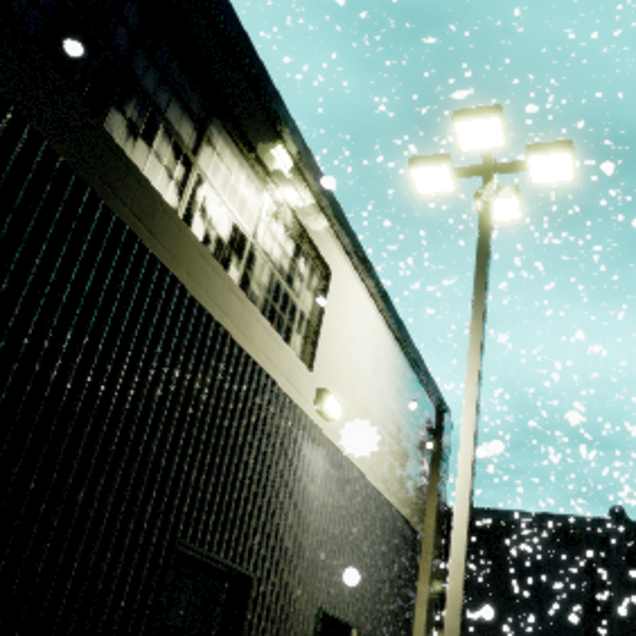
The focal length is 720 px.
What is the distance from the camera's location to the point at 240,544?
7.22 m

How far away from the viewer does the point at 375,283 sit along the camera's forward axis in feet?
35.5

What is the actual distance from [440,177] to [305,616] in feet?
21.8

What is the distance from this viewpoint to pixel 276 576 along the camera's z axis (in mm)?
7939

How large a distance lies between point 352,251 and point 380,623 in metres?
5.69

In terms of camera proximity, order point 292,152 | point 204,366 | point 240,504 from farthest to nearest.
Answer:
1. point 292,152
2. point 240,504
3. point 204,366

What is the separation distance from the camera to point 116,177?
18.2 ft

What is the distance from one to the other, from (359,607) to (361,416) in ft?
8.77

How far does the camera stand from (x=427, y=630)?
12.9 m

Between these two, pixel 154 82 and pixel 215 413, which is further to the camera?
pixel 215 413

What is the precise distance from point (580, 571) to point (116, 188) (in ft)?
159

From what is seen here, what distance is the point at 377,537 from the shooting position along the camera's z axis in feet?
36.4

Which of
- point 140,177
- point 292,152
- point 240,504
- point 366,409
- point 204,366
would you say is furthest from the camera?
point 366,409

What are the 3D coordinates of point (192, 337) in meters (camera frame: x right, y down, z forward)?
(-1.13, 0.17, 6.49)

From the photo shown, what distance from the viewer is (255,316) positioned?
7.61 meters

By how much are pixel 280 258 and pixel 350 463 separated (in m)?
3.28

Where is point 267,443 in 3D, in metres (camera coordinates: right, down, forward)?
(-0.55, 1.34, 7.79)

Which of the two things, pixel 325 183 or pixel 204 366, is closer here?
pixel 204 366

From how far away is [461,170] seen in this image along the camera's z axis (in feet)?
36.6

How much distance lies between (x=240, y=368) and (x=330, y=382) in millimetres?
2416

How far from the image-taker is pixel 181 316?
633 cm

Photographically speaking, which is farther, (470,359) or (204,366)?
(470,359)

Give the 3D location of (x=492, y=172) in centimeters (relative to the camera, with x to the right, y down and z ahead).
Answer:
(264, -221, 1089)
